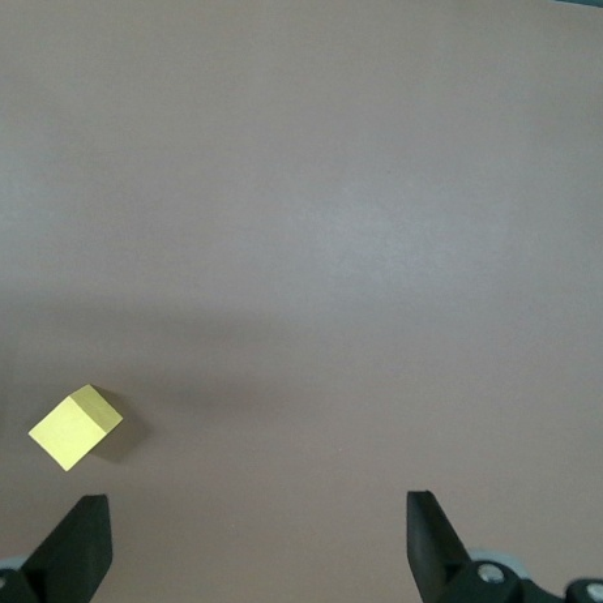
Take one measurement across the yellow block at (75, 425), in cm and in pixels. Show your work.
Actual span ~ 5.8 cm
Edges: (58, 406), (94, 446)
Span in pixels = sqrt((94 - 58)**2 + (446 - 406)**2) = 54 px
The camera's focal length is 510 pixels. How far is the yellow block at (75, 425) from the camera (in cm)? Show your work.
Distance = focal length * actual span / span in pixels = 510 * 5.8 / 54 = 54.8 cm
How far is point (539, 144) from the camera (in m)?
0.578
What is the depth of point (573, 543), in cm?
62.0
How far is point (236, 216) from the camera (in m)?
0.586
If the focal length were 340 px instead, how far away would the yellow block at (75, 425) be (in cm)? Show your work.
Distance = focal length * actual span / span in pixels = 340 * 5.8 / 54 = 36.5 cm
